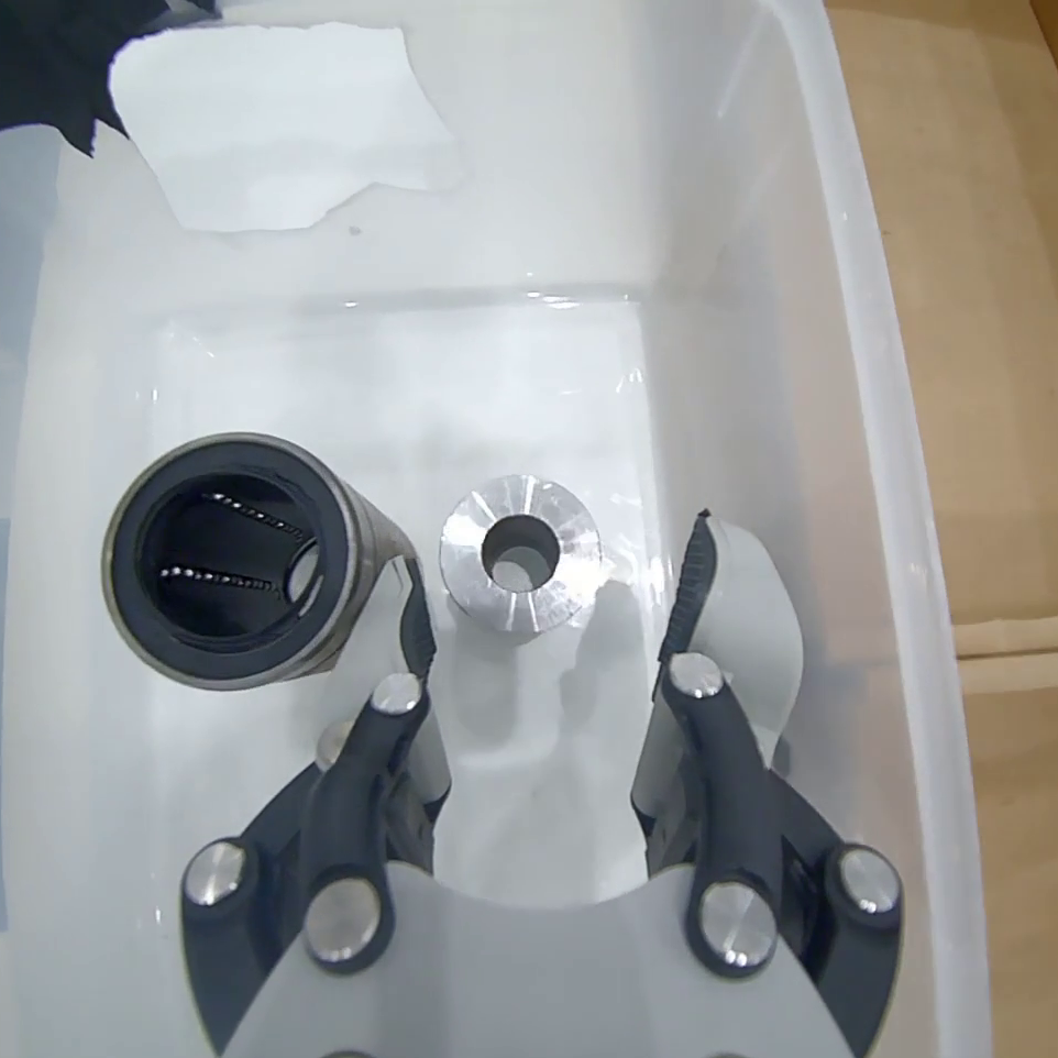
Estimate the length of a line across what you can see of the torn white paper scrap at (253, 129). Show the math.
Actual size: about 7.3 cm
Endpoints: (129, 131), (445, 126)
Size in pixels = sqrt((445 - 129)^2 + (131 - 126)^2) = 316 px
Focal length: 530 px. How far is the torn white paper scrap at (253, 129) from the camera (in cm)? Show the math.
Depth = focal length * actual size / size in pixels = 530 * 7.3 / 316 = 12.2 cm
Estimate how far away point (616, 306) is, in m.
0.187
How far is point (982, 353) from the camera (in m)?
0.194
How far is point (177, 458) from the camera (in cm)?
10.3
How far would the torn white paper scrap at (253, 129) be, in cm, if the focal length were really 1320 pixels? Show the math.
Depth = focal length * actual size / size in pixels = 1320 * 7.3 / 316 = 30.5 cm
